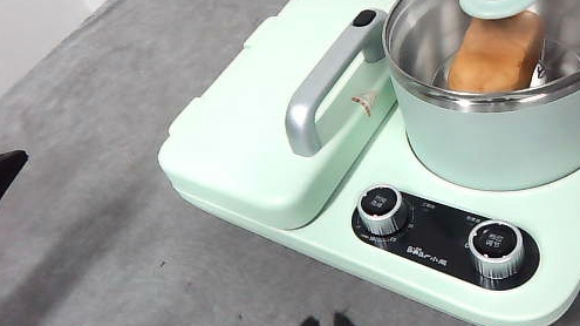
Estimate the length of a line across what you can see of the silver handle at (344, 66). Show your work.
True span: about 13.6 cm
Opposite edges: (291, 144), (382, 11)
Apparent span = sqrt((382 - 291)^2 + (144 - 11)^2) = 161 px
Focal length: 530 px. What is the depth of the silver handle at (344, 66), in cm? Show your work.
Depth = focal length * true span / apparent span = 530 * 13.6 / 161 = 44.8 cm
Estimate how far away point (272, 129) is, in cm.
44.5
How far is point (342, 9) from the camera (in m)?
0.518
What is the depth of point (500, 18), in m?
0.334
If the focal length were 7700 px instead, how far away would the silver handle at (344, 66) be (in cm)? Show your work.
Depth = focal length * true span / apparent span = 7700 * 13.6 / 161 = 650.4 cm
